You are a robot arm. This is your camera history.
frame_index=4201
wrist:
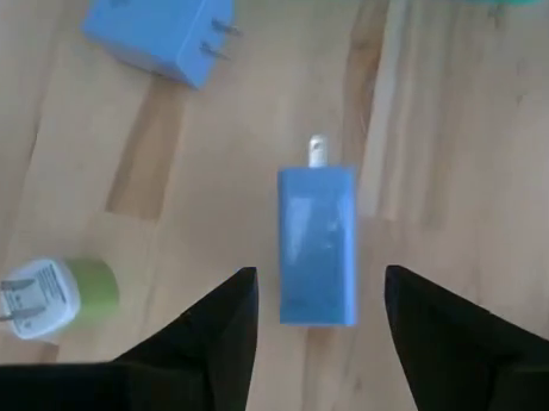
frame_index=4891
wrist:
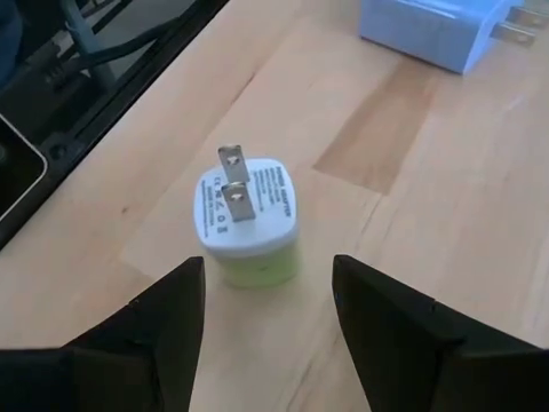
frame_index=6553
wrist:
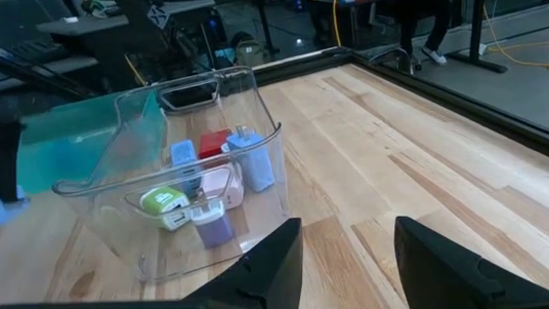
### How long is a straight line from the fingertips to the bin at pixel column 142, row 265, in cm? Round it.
24

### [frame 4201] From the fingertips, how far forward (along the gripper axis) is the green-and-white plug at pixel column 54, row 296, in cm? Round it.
4

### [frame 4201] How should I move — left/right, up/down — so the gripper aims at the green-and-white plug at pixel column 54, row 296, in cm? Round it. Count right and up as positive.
-11, -3

